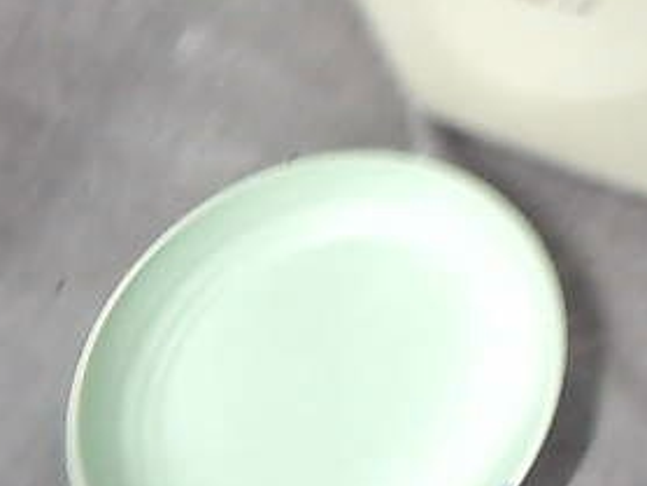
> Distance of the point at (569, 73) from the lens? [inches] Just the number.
14.3
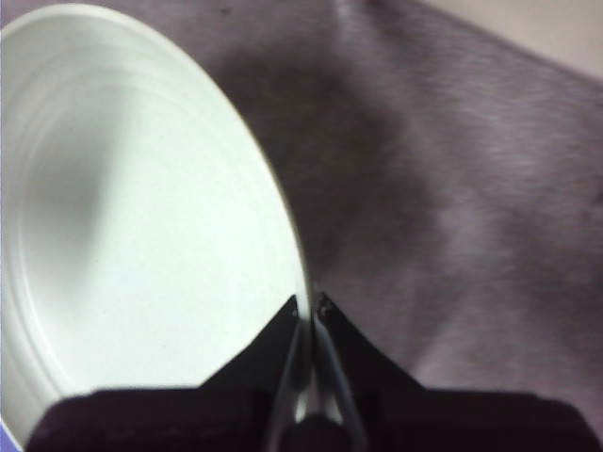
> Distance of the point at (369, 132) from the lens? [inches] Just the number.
7.1
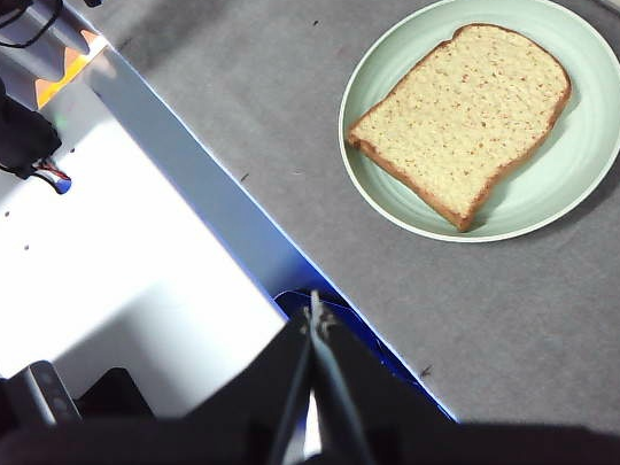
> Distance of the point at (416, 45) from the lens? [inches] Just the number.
16.4
